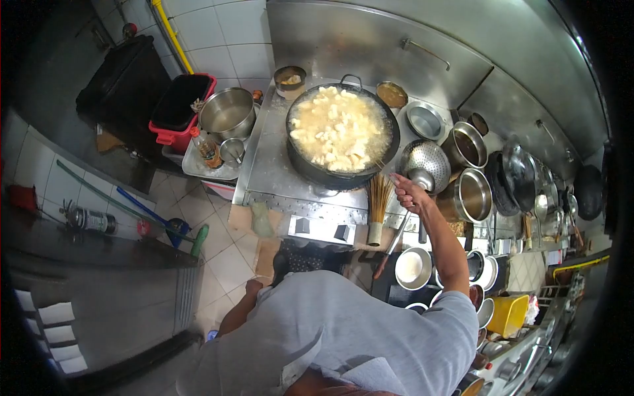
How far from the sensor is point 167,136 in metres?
0.865

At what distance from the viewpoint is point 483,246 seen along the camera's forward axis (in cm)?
72.8

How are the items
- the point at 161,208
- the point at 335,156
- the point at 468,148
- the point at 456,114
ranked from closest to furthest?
the point at 335,156
the point at 468,148
the point at 456,114
the point at 161,208

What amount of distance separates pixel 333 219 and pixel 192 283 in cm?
109.2

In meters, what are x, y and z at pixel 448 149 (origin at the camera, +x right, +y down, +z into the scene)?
(0.660, -0.183, 0.775)

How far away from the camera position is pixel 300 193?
83.6 centimetres

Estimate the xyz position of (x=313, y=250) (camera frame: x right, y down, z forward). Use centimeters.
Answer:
(3.7, 44.6, 139.6)

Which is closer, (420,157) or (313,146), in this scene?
(313,146)

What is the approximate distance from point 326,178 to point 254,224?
352mm

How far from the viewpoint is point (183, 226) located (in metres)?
1.388

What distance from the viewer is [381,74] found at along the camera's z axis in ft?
3.173

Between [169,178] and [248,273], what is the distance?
3.579 ft

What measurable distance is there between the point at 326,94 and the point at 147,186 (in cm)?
164.5

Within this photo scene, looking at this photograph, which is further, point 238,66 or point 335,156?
point 238,66

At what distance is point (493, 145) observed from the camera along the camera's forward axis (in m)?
0.831

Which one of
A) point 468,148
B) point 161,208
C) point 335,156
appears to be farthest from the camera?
point 161,208

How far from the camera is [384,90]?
900mm

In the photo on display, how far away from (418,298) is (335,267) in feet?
2.399

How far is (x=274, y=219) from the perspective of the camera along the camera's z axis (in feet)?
2.480

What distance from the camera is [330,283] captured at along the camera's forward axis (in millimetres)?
407

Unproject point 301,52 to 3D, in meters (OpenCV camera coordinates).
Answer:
(-0.039, -0.781, 0.978)

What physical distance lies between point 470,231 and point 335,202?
70.6cm

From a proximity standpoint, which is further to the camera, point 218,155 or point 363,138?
point 218,155
